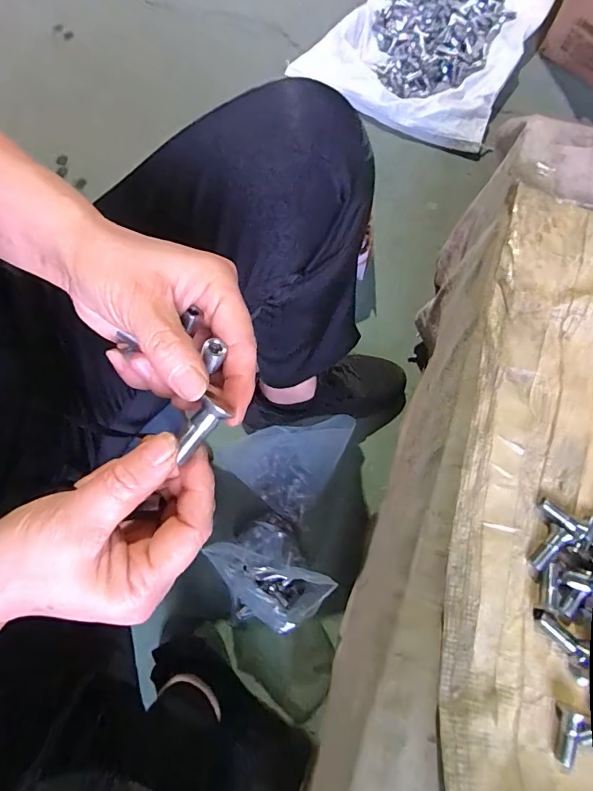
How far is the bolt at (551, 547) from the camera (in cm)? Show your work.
Endpoints: (530, 567), (568, 532)
Physical span ≈ 3.9 cm
Span in pixels = √((568 - 530)² + (567 - 532)²) = 52 px
Focal length ≈ 440 px
Depth = focal length · physical span / span in pixels = 440 · 3.9 / 52 = 33.0 cm
